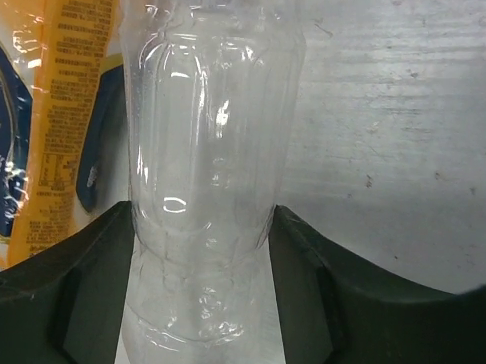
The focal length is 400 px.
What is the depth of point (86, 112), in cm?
18.8
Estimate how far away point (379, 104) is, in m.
0.143
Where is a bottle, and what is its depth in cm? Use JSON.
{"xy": [213, 42], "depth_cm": 14.3}
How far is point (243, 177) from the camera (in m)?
0.156
